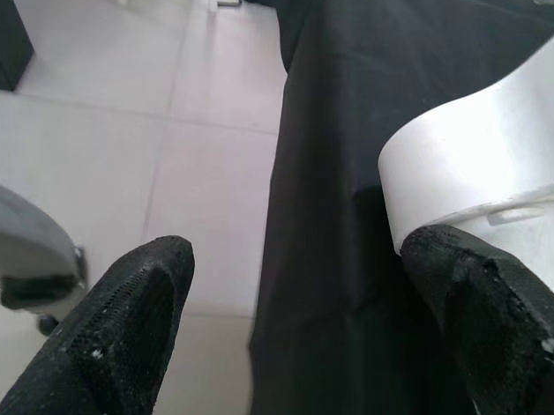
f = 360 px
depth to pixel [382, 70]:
21.4 centimeters
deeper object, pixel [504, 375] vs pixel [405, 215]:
pixel [405, 215]
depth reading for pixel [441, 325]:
8.6 centimeters
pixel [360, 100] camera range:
19.3 centimeters
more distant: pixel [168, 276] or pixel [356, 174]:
pixel [356, 174]
